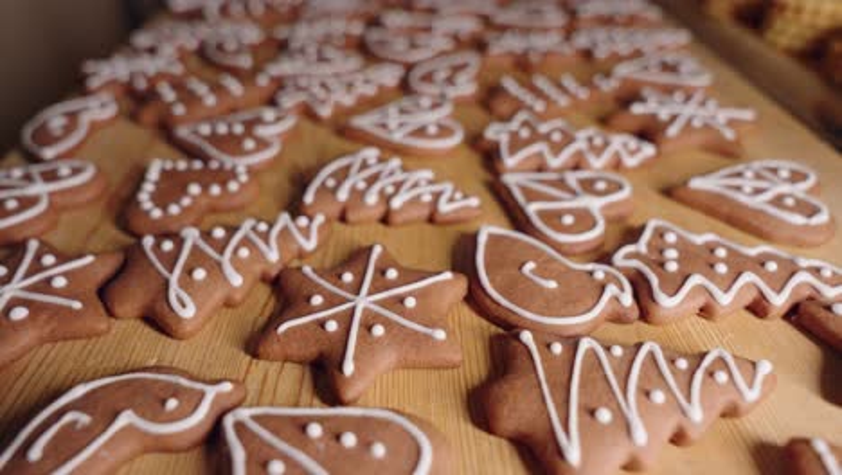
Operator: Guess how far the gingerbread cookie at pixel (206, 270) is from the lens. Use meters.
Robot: The distance from the camera to the gingerbread cookie at pixel (206, 270) is 0.308 m.
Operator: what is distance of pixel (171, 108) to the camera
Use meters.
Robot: From the lens, pixel (171, 108) is about 0.407 m away.
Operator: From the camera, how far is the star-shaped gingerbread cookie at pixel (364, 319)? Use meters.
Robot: Looking through the camera, the star-shaped gingerbread cookie at pixel (364, 319) is about 0.292 m away.
